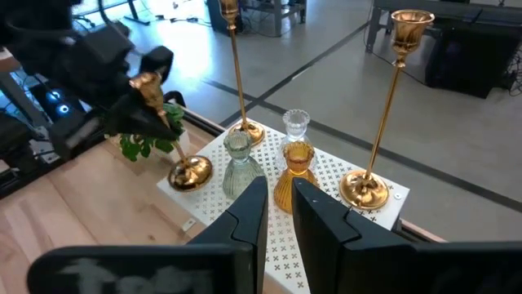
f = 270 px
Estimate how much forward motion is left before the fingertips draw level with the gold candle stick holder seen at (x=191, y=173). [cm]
I'd say 27.1 centimeters.
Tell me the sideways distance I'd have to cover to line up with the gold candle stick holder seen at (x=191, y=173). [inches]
4.6 inches left or so.
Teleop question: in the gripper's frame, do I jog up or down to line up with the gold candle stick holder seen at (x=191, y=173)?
Move down.
